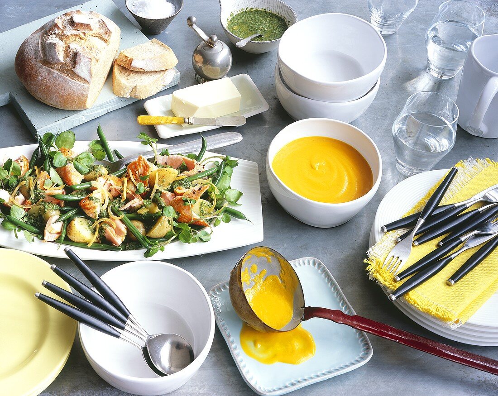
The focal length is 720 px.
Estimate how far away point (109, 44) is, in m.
1.035
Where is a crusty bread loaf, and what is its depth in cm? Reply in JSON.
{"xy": [69, 59], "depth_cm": 98.7}
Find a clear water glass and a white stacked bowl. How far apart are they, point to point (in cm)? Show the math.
Clear water glass: pixel (424, 131), depth ≈ 99.5 cm
White stacked bowl: pixel (329, 66), depth ≈ 106.2 cm
Offset in the image plane ≈ 16.0 cm
Depth offset = 106.2 - 99.5 = 6.7 cm
Total distance = √(offset in the image plane² + depth offset²) = √(16.0² + 6.7²) = 17.3 cm
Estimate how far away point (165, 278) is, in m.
0.807
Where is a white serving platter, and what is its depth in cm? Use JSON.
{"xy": [246, 110], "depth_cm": 103.8}
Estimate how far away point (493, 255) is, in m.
0.846
